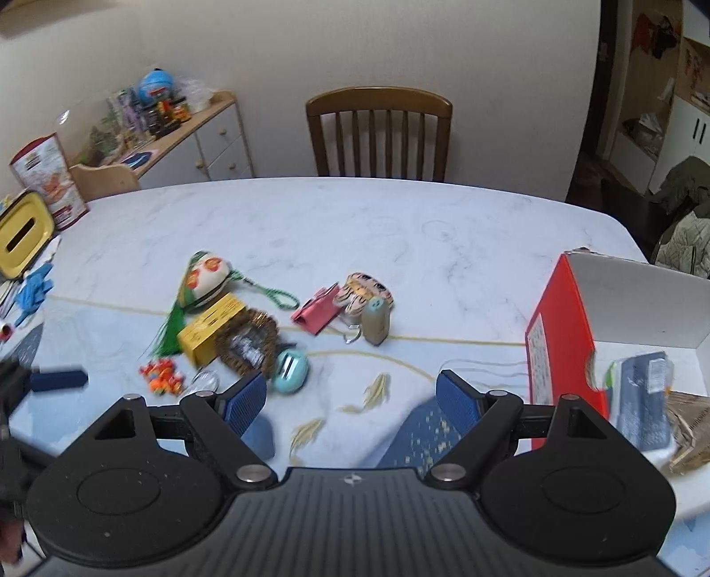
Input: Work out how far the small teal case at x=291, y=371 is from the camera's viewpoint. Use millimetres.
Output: Approximately 277 mm
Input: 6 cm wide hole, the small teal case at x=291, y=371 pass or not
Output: Yep
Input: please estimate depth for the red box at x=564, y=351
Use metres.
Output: Approximately 0.203 m
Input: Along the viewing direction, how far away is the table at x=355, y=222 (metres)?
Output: Approximately 0.439 m
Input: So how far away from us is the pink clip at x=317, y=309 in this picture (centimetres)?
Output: Approximately 31.5 cm
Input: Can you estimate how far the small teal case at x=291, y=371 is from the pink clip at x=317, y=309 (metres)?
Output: Approximately 0.068 m
